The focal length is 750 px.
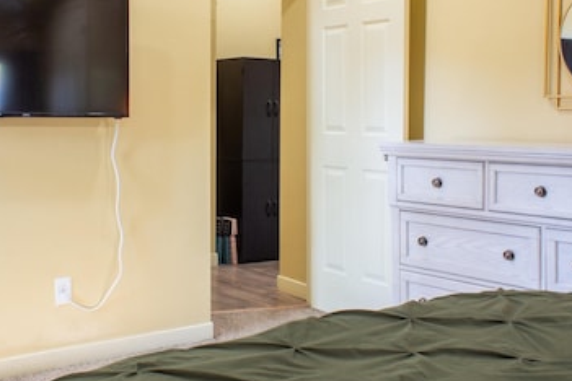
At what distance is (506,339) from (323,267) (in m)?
3.03

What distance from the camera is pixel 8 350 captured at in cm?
331

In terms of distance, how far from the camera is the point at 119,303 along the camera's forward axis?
363cm

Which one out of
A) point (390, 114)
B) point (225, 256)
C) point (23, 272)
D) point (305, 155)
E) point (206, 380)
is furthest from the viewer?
point (225, 256)

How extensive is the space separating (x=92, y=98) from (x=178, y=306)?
1.18m

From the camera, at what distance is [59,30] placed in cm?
318

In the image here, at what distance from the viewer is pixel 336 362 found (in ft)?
4.60

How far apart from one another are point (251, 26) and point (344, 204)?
2.80 m

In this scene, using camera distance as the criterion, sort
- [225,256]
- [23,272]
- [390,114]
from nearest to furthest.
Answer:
1. [23,272]
2. [390,114]
3. [225,256]

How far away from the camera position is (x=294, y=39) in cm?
489

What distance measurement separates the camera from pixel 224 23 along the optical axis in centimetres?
650

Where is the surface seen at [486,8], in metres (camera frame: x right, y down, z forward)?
(0.99, -0.90, 3.74)

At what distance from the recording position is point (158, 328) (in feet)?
12.4

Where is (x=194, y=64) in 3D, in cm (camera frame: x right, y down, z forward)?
(-46, -64, 378)

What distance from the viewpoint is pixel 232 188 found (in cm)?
628

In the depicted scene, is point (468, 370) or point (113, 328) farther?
point (113, 328)

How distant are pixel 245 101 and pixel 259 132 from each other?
0.96 ft

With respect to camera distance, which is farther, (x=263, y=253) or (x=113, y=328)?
(x=263, y=253)

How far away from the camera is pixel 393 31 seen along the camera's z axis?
4.01m

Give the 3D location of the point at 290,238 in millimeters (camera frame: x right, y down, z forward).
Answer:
(29, 316, 5060)

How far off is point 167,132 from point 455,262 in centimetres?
150

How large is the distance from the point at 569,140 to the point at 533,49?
0.47 metres
